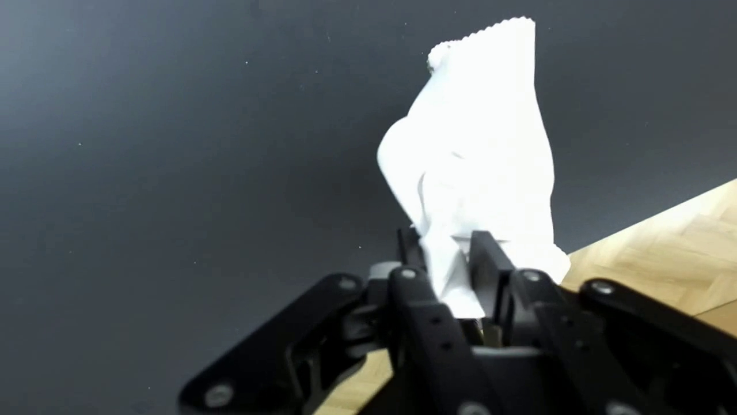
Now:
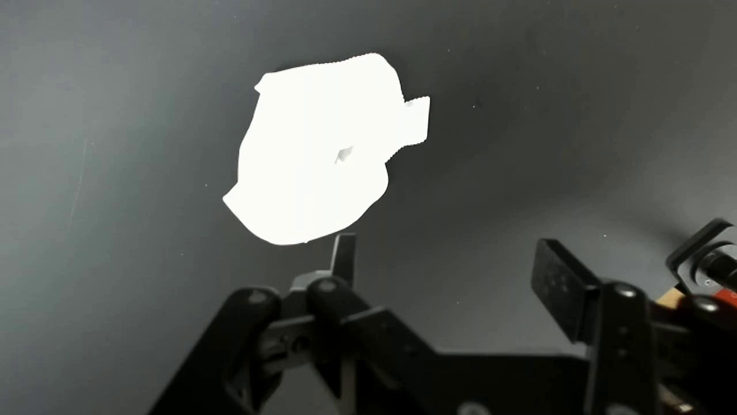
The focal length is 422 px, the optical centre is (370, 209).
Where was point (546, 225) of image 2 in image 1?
[300, 217]
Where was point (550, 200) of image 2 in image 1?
[309, 193]
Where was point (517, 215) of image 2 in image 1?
[272, 196]
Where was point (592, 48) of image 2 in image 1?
[375, 57]
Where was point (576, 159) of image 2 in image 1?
[342, 162]
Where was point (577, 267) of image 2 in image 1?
on the gripper
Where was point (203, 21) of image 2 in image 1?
out of view
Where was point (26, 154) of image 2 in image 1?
out of view
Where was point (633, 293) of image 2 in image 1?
on the gripper
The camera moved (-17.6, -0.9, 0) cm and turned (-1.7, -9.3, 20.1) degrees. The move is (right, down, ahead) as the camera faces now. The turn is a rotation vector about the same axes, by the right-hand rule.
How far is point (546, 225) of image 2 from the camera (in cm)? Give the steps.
Same point in image 1: (300, 217)
Lens distortion: small
Without the rotation = (300, 217) rotated by (1.7, 9.3, -20.1) degrees = (373, 216)
Parallax in x = 373 − 546 = -173 px
Pixels from centre = 373 − 370 = 3 px
Depth = (focal length × move right − pixels from centre × move ahead) / parallax = (422 × (-17.6) − 3 × 0) / (-173) = (-7427.2 − 0) / (-173) = -7427.2 / (-173) = 42.9 cm
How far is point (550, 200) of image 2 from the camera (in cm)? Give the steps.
Same point in image 1: (309, 193)
Lens distortion: small
Without the rotation = (309, 193) rotated by (1.7, 9.3, -20.1) degrees = (373, 191)
Parallax in x = 373 − 550 = -177 px
Pixels from centre = 373 − 370 = 3 px
Depth = (focal length × move right − pixels from centre × move ahead) / parallax = (422 × (-17.6) − 3 × 0) / (-177) = (-7427.2 − 0) / (-177) = -7427.2 / (-177) = 42.0 cm
